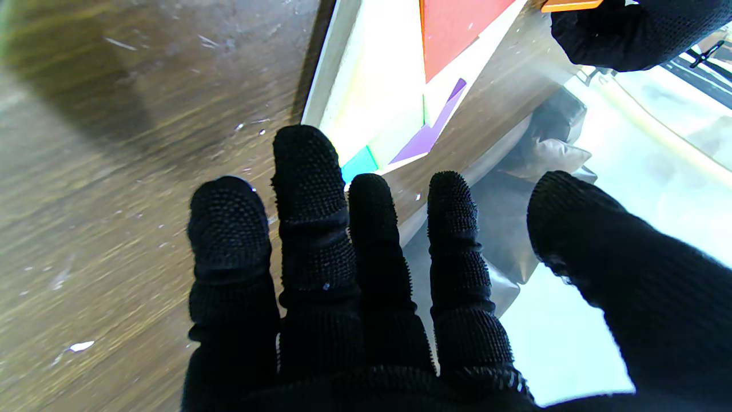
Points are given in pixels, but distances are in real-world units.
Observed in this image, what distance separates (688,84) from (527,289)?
0.935m

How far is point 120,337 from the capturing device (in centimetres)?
16.3

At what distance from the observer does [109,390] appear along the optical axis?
0.192 m

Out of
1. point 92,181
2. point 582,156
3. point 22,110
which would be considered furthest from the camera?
point 582,156

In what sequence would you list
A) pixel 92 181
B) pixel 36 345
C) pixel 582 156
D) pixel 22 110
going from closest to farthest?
pixel 22 110 < pixel 92 181 < pixel 36 345 < pixel 582 156

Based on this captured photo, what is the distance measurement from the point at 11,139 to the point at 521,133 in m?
0.790

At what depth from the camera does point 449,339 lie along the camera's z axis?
103 mm

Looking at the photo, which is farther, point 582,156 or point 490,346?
point 582,156

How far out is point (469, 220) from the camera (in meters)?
0.114

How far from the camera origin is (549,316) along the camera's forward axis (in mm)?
548

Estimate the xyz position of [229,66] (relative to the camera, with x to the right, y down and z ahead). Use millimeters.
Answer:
(-47, -45, 102)

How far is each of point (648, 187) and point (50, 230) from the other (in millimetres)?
1044

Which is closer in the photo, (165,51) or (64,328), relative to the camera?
(165,51)

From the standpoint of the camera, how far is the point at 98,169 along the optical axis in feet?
0.308

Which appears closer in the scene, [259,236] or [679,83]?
[259,236]

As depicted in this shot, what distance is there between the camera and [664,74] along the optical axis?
0.943m

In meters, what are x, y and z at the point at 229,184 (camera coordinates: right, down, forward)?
(-0.033, -0.004, 0.070)

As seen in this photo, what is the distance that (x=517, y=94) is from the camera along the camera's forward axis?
47.7 centimetres

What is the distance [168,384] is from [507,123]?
63.1 centimetres

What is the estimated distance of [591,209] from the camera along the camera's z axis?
70 mm

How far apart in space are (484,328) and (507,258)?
49.6 centimetres

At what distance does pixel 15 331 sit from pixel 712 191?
1222mm

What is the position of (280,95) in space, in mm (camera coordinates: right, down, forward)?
(-38, -44, 128)
